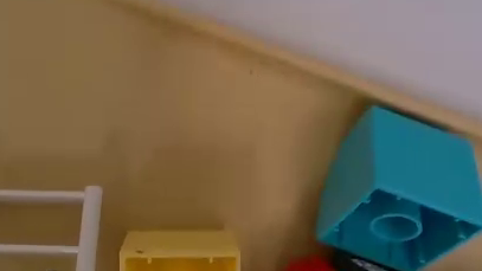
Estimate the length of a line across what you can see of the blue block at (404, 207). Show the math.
Real size: about 4.2 cm
Endpoints: (385, 263), (434, 126)
Size in pixels = sqrt((434 - 385)^2 + (263 - 126)^2) = 145 px
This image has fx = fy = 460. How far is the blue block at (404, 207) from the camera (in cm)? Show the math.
Depth = focal length * real size / size in pixels = 460 * 4.2 / 145 = 13.3 cm
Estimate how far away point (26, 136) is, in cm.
14.1
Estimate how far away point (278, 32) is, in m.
0.138
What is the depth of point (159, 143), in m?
0.141
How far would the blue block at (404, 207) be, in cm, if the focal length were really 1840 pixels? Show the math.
Depth = focal length * real size / size in pixels = 1840 * 4.2 / 145 = 53.3 cm
